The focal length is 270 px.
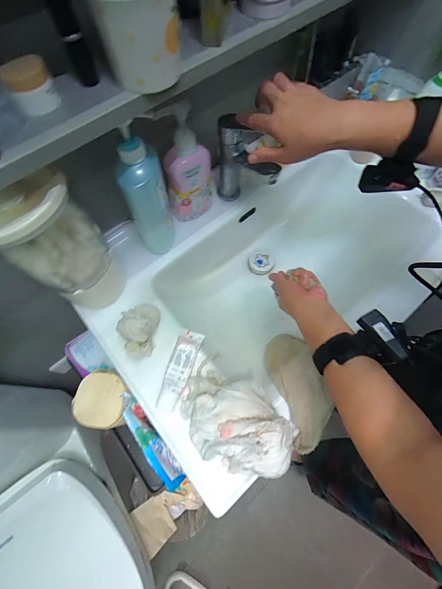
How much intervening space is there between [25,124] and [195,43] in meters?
0.20

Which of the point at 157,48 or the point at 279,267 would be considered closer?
the point at 157,48

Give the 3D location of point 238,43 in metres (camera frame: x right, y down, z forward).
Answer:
(0.019, -0.282, 0.296)

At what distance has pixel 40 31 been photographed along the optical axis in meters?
0.23

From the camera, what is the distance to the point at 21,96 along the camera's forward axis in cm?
23.7

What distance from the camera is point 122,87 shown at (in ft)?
0.85

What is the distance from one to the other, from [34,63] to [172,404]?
0.43m

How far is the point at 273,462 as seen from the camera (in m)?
0.35

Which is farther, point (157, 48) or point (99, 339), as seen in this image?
point (99, 339)

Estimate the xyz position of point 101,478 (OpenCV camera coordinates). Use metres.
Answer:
(-0.329, 0.504, 0.745)

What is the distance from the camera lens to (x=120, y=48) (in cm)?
22.7

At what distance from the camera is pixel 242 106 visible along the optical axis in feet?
1.91

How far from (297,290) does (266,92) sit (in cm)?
29.3

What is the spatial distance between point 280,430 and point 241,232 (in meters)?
0.48

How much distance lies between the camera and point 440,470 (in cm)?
21.9

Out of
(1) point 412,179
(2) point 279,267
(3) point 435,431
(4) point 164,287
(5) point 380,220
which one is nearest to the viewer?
(3) point 435,431

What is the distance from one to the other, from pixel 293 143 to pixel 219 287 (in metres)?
0.38

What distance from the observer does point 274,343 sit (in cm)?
52.4

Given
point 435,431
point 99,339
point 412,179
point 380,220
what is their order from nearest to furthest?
point 435,431 → point 412,179 → point 99,339 → point 380,220

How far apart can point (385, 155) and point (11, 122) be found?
420 mm

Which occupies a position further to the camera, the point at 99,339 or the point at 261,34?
the point at 99,339

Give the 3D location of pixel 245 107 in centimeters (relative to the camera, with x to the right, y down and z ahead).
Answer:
(5.4, -41.6, 59.0)

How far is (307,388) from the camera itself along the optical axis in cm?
43.2
